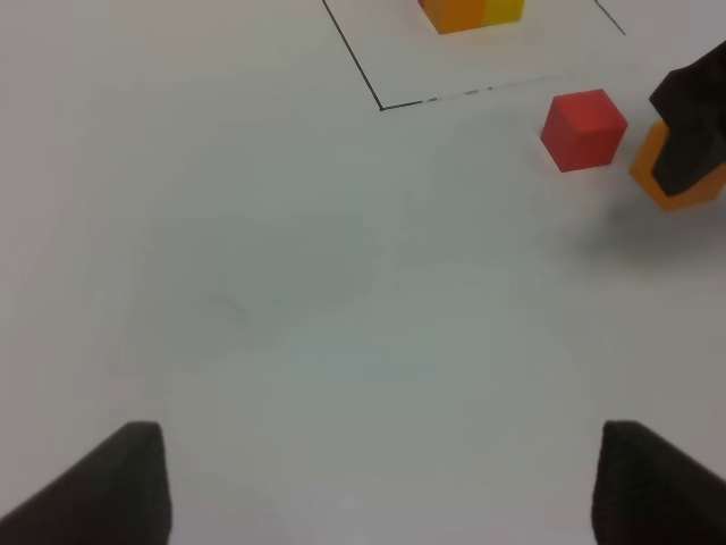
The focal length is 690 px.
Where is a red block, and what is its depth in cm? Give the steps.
Pixel: (585, 127)
Opposite edges: (541, 137), (626, 123)
Size in pixels = √((626 − 541)² + (137 − 123)²) = 86 px
Real size ≈ 6.2 cm
Depth = focal length × real size / size in pixels = 690 × 6.2 / 86 = 49.7 cm
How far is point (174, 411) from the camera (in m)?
0.377
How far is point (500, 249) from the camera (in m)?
0.455
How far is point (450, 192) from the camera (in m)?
0.485
